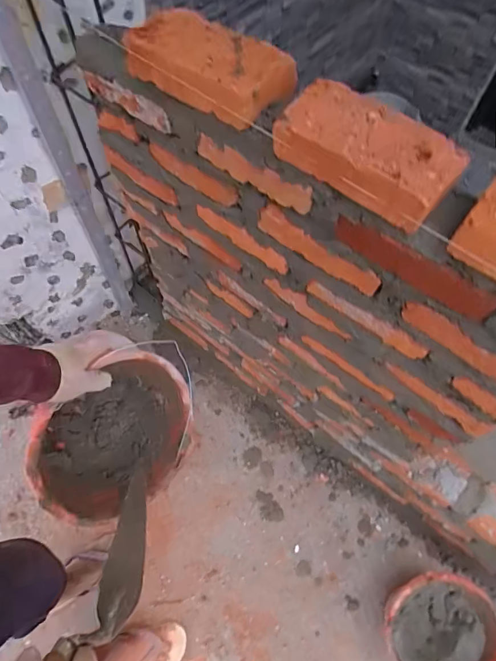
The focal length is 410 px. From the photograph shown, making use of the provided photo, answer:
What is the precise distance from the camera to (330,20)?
1328mm

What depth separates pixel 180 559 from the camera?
105.2 cm

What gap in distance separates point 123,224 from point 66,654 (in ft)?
3.121

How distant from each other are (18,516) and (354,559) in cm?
89.3

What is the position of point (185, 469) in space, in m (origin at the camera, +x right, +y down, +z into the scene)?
(-0.174, 0.388, 1.156)

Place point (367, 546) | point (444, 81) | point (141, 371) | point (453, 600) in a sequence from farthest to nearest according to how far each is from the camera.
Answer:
point (444, 81), point (367, 546), point (453, 600), point (141, 371)

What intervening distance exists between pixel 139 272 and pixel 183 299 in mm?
376

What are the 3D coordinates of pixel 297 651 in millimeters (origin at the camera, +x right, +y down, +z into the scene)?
(118, 759, 978)

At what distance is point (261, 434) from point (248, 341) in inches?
14.31

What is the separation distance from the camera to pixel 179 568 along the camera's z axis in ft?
3.397

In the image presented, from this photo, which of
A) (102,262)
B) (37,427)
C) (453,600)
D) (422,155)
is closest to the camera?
(422,155)

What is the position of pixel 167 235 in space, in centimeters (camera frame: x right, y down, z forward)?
(-16.5, -19.4, 84.6)

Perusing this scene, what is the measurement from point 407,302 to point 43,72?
0.752 meters

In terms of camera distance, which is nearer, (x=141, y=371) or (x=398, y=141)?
(x=398, y=141)

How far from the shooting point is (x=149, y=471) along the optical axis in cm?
66.5

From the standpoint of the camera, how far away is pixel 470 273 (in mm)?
433

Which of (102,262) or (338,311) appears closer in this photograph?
(338,311)

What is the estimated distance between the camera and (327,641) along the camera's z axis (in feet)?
3.230

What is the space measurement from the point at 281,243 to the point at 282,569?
86.7cm

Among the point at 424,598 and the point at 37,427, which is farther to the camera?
the point at 424,598

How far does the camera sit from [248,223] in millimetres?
626

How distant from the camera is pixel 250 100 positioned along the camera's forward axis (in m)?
0.466

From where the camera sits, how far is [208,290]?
2.985 ft
